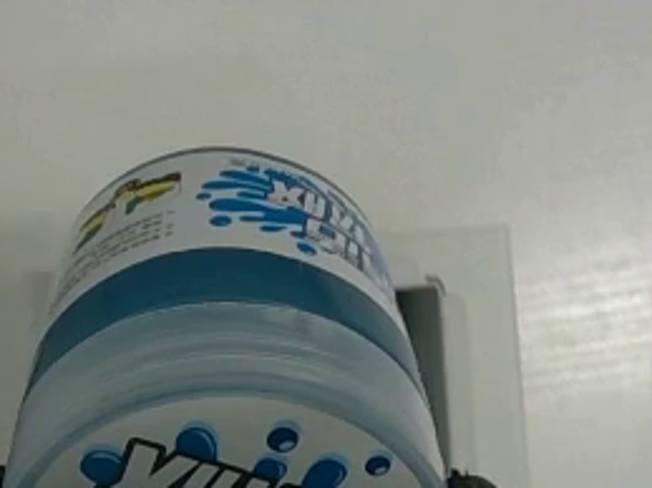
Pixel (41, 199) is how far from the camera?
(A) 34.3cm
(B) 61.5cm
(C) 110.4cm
(A)
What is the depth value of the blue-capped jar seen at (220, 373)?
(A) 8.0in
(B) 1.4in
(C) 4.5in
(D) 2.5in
(C)
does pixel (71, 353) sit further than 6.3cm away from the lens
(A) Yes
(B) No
(A)
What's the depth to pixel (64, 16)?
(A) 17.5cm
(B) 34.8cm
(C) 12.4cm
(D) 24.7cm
(B)
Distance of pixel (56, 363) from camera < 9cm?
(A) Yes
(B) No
(B)
